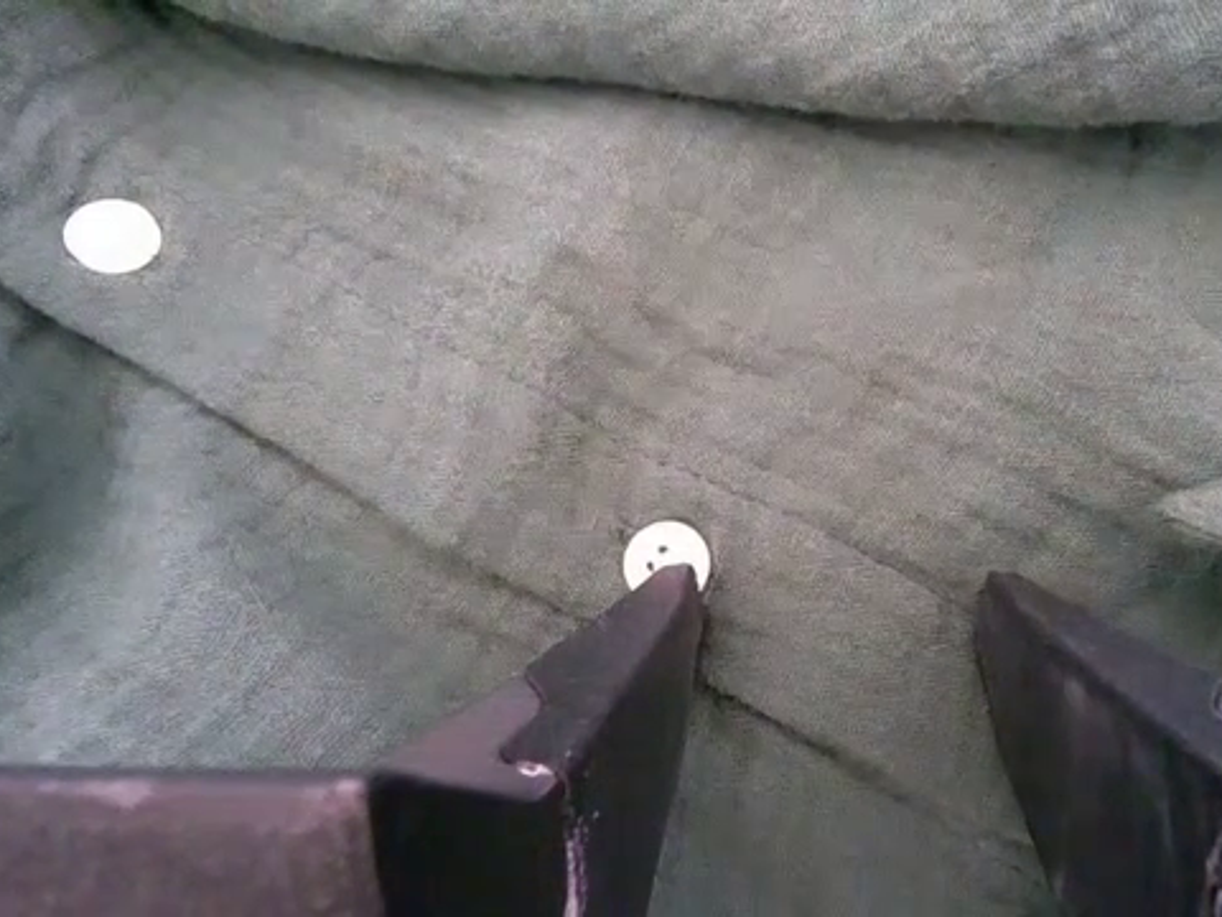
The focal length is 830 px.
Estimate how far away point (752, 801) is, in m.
0.102
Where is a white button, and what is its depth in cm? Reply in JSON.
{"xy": [110, 230], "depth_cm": 11.8}
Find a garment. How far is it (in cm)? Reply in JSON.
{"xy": [1118, 360], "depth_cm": 10.4}
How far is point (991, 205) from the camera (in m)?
0.114
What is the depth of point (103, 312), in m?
0.116
